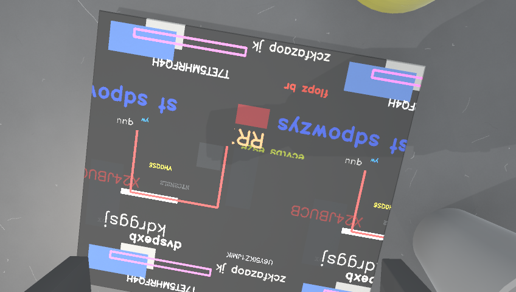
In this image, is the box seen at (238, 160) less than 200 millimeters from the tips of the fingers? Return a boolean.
True
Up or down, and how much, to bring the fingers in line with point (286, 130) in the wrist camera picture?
Up: 34 millimeters.
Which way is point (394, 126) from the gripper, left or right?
Right.
